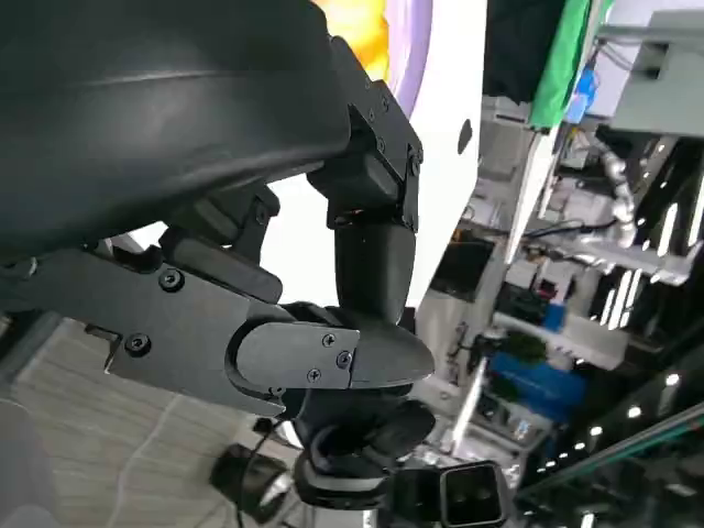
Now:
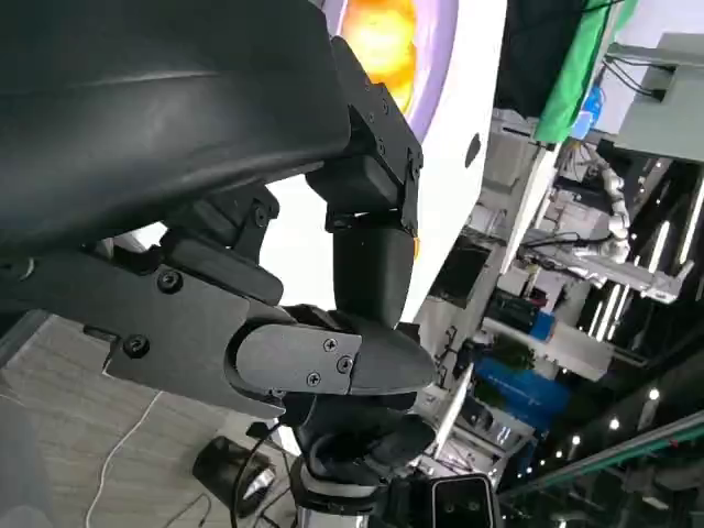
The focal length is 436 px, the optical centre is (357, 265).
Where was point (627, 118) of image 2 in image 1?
[622, 98]
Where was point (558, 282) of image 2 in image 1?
[567, 272]
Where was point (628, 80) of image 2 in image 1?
[621, 61]
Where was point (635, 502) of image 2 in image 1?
[660, 490]
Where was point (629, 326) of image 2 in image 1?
[643, 312]
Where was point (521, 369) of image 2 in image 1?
[535, 362]
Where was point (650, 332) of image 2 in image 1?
[664, 318]
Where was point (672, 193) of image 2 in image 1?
[676, 176]
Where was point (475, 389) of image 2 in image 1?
[490, 385]
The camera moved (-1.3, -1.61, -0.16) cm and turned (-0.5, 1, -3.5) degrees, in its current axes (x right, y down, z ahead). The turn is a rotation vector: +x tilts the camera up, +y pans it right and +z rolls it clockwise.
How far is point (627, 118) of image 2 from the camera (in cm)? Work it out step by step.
Match in image 1: (622, 98)
Lens distortion: small
Without the rotation = (622, 98) rotated by (0.5, -1, 3.5) degrees = (622, 112)
Parallax in y = 112 - 118 = -6 px, too small to triangulate
Depth by eye ≈ 120.7 cm
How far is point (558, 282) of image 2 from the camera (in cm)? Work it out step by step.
Match in image 1: (567, 272)
Lens distortion: small
Without the rotation = (567, 272) rotated by (0.5, -1, 3.5) degrees = (557, 281)
Parallax in x = 557 - 558 = -1 px, too small to triangulate
Depth by eye ≈ 455.4 cm
